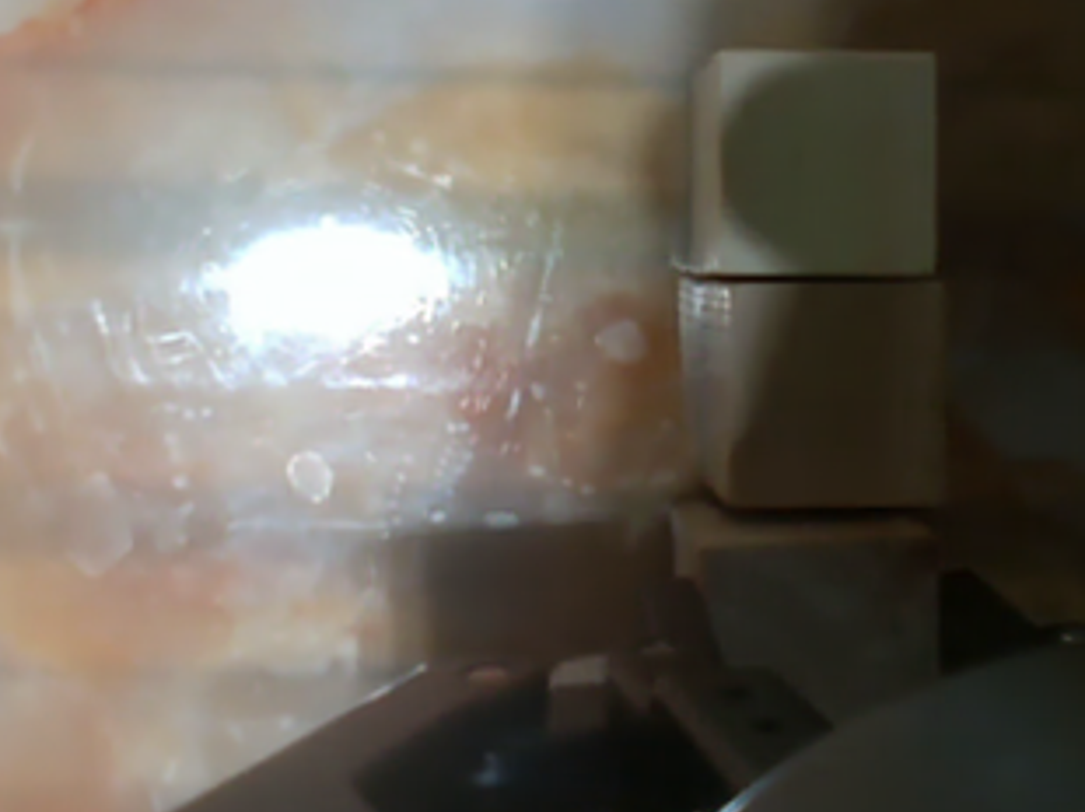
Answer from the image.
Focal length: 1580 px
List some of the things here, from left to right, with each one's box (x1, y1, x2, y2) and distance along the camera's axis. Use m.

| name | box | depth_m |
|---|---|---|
| wooden cube | [668, 500, 934, 581] | 0.212 |
| wooden cube | [682, 49, 934, 276] | 0.210 |
| wooden cube | [682, 276, 945, 508] | 0.211 |

